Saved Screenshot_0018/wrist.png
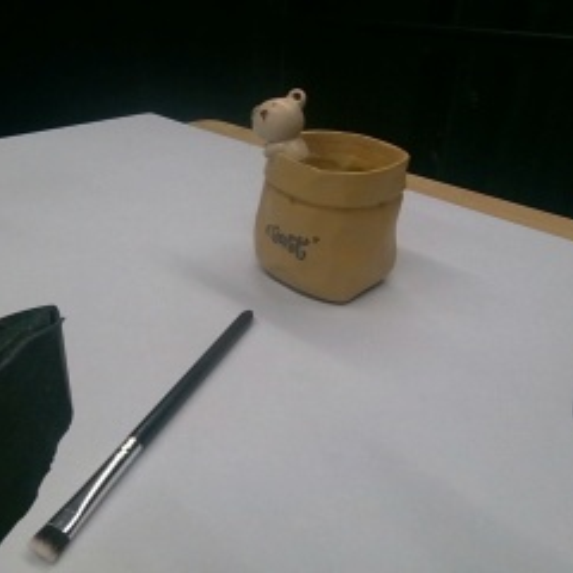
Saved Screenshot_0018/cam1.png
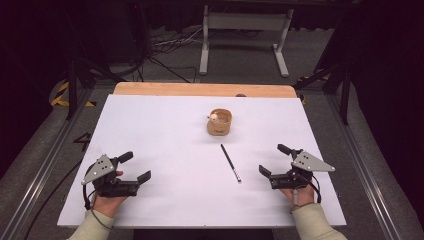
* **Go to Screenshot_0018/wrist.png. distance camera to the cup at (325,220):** 0.269 m
